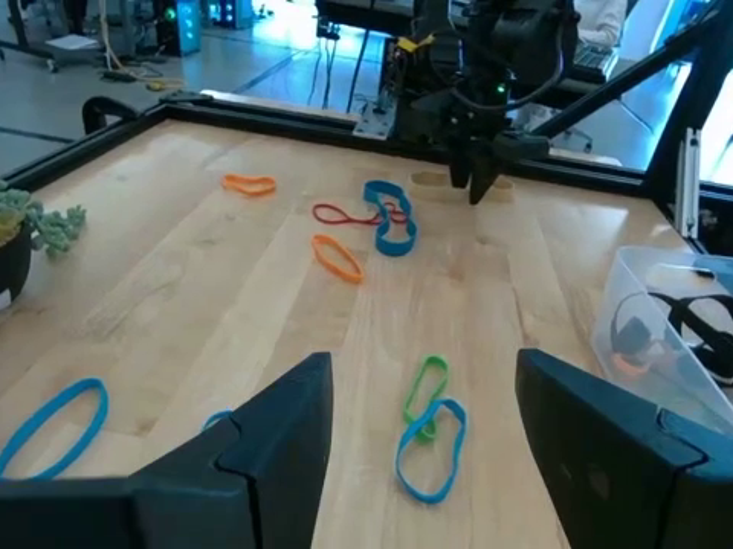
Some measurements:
How far is pixel [565, 292] located from pixel [69, 444] (cm)? No need to be exact. -> 40
Find the distance between pixel [704, 377] and the camera. I need it in cm. No need to be exact. -> 27
What is the direct line distance between pixel [658, 224] and pixel [275, 429] (cm)? No need to be exact. -> 68
Range to pixel [565, 292] (cm)? No need to be exact. -> 46
How far from the camera would you say pixel [658, 224] is (cm)? No need to be exact. -> 62
If I'm looking through this camera, how far away is pixel [103, 113] (cm)? No need to be exact. -> 66
